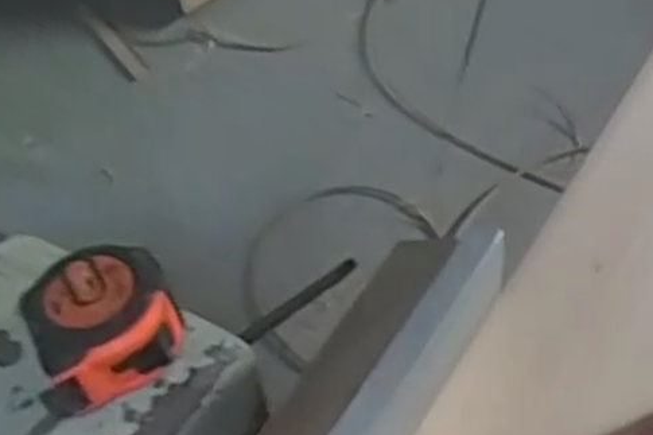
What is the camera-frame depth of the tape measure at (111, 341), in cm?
46.6
